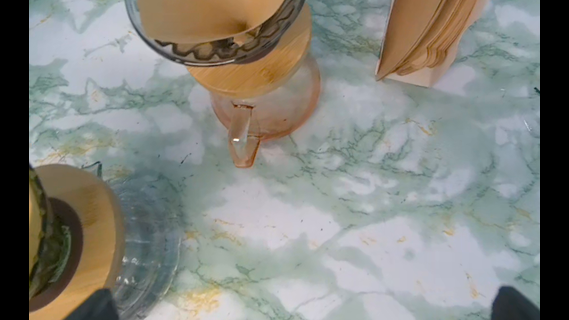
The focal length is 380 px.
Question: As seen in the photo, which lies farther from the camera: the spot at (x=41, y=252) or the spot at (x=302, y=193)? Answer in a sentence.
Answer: My answer is the spot at (x=302, y=193).

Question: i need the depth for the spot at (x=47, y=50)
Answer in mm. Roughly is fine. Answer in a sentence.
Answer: It's roughly 409 millimeters from the lens.

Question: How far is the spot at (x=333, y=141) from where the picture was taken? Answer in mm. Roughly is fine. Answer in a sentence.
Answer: It's roughly 344 millimeters from the lens.

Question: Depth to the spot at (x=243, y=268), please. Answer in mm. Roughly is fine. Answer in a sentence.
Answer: The depth is 334 millimeters.

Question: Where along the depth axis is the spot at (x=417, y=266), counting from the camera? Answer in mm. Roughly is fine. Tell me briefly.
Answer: Somewhere near 314 millimeters.

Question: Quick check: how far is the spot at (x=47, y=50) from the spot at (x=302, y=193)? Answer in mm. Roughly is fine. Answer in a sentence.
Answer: I get 313 millimeters.

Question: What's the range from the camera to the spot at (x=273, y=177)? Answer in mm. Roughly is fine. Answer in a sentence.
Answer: Its depth is about 345 millimeters.

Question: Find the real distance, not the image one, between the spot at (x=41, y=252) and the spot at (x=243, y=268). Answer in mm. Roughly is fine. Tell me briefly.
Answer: Roughly 171 millimeters in a straight line.

